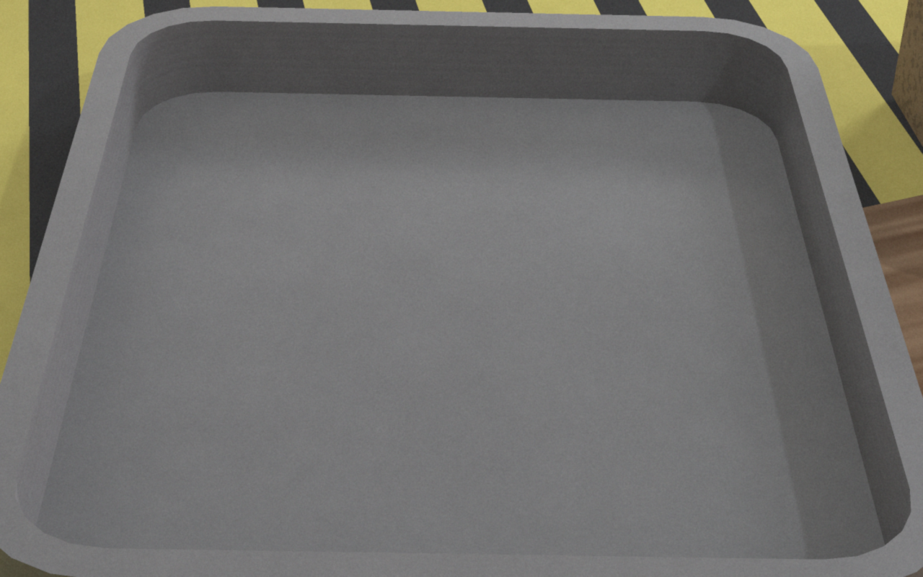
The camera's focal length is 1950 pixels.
Operator: how far the point at <845, 411> from the point at <311, 78>
[m] Digits only.
Robot: 0.17
Operator: Give me the range from the camera to the point at <81, 89>. [m] Digits only.
Robot: 0.50
Operator: Estimate the camera's range to the point at <437, 0>. [m] Digits only.
Robot: 0.54
Operator: Which one is more distant from the lens: the point at <845, 411> or the point at <311, 78>?
Robot: point at <311, 78>
Operator: Give an estimate of the distance between the point at <298, 130> and the point at <313, 262>. [m] Digits only.
Robot: 0.06
Operator: distance camera the point at <313, 262>
[m] Digits only.
Robot: 0.43
Operator: From this vantage point, how far off is the point at <298, 239>, in m? Digits only.
Robot: 0.44
Operator: How far from the camera would you say the point at <298, 130> is, in m? Digits only.
Robot: 0.48
